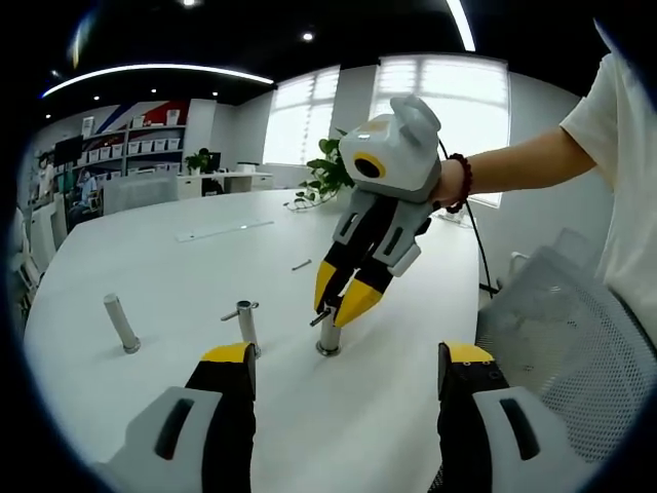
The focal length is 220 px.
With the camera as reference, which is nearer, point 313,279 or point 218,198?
point 313,279

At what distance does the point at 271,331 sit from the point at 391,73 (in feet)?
10.46

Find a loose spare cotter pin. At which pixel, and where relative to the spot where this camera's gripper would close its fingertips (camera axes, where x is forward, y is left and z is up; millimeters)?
(300,265), offset (277, 82, 32)

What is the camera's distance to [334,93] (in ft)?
9.01

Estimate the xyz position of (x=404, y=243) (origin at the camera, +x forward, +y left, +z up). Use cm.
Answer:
(17.0, -4.9, 0.6)

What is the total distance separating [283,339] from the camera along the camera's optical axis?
219 mm

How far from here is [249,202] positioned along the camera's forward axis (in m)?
0.86

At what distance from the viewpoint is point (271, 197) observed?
3.343 feet

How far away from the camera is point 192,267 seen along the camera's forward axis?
315mm

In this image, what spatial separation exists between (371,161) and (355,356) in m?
0.19

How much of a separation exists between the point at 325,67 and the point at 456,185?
3.87 m

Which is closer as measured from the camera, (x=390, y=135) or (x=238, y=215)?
(x=390, y=135)

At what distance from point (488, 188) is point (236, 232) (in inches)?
20.87

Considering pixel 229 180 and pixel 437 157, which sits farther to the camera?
pixel 229 180

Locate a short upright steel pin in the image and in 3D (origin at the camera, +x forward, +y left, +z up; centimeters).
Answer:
(329,337), at (20.0, 1.4, -8.4)

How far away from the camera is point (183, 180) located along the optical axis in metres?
2.10

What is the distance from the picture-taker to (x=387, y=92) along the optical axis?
7.418ft

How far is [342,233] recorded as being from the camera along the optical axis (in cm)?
20.7

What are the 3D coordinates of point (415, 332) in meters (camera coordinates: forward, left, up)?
(0.257, -0.093, -0.105)
